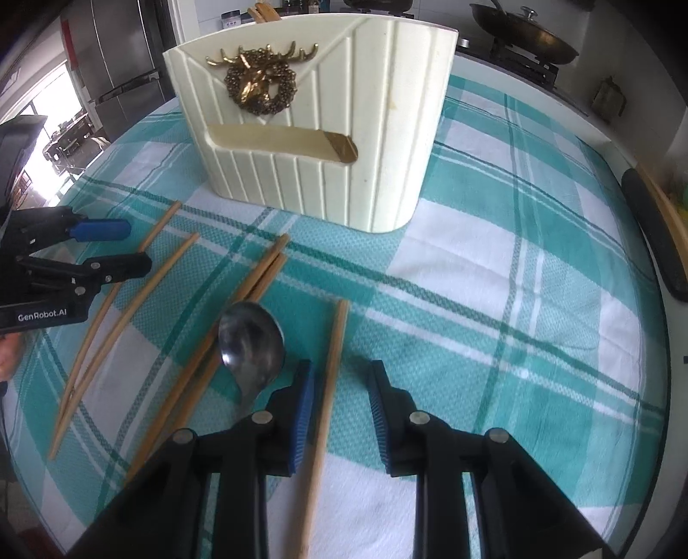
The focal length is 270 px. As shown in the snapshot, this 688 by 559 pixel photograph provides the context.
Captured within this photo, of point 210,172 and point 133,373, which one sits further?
point 210,172

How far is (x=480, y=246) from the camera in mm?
159

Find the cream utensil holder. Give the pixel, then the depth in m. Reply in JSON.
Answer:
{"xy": [386, 129], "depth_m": 0.096}

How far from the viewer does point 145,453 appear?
98mm

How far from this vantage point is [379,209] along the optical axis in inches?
5.60

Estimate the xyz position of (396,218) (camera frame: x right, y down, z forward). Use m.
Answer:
(0.034, -0.048, 0.153)

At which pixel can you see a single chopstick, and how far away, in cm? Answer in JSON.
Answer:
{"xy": [334, 356], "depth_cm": 12.7}

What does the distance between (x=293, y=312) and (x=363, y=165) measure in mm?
84

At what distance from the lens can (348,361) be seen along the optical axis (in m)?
0.128

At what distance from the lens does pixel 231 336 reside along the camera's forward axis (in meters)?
0.113

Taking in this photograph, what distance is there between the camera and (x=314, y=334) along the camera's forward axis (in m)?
0.134

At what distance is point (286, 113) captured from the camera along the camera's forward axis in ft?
0.331

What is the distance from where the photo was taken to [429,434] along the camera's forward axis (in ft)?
0.210

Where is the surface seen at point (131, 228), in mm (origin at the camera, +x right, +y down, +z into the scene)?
(-183, -60, 173)

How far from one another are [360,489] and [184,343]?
0.121m

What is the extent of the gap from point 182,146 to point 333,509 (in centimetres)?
35.3

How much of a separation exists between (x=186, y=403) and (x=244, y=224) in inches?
4.69

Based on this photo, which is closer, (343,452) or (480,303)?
(343,452)

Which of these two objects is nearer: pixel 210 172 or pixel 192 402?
pixel 192 402
